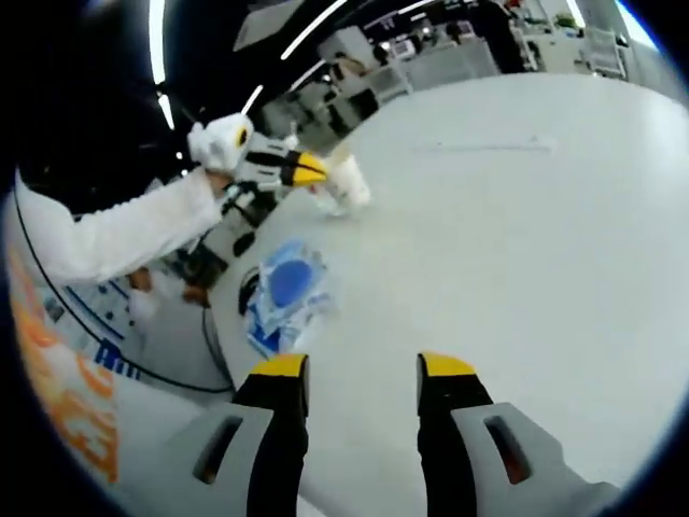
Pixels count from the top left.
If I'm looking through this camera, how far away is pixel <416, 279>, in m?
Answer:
About 0.248m from the camera.
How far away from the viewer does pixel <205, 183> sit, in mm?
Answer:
Somewhere near 274mm.
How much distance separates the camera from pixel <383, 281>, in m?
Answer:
I'd estimate 0.272m.
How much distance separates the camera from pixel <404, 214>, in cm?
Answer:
About 33.1cm from the camera.
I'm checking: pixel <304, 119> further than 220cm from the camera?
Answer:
yes
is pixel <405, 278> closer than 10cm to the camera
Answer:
no
